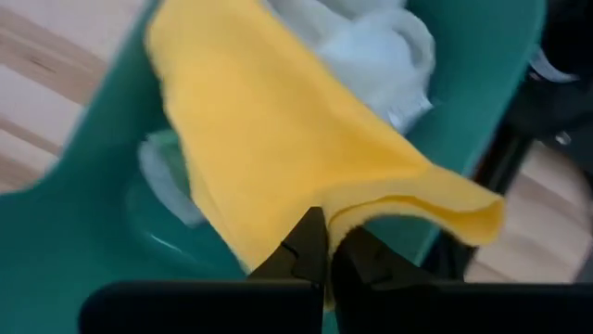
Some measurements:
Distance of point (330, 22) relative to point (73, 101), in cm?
20.5 centimetres

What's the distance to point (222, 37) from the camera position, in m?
0.154 metres

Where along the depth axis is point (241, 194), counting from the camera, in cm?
14.5 centimetres

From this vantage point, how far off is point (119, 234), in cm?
22.5 centimetres

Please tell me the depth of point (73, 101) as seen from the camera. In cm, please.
23.3 centimetres

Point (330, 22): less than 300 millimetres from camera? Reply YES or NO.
YES

